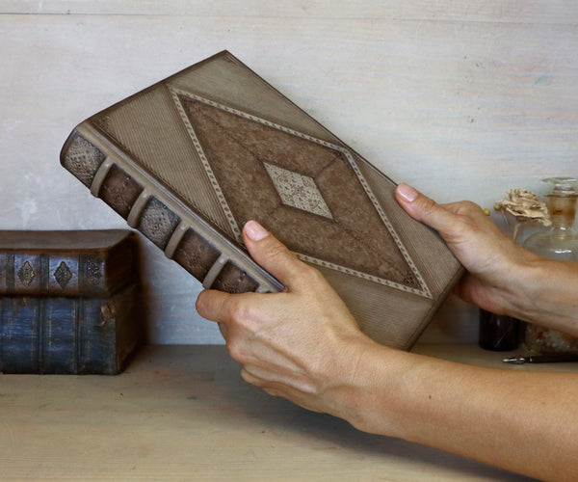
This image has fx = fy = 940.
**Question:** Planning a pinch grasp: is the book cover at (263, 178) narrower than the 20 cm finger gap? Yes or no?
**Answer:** Yes.

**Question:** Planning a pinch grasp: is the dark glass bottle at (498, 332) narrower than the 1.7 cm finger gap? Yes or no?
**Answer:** No.

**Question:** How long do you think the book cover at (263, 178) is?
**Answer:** Roughly 24.9 cm.

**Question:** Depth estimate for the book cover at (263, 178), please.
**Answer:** Roughly 59.5 cm.

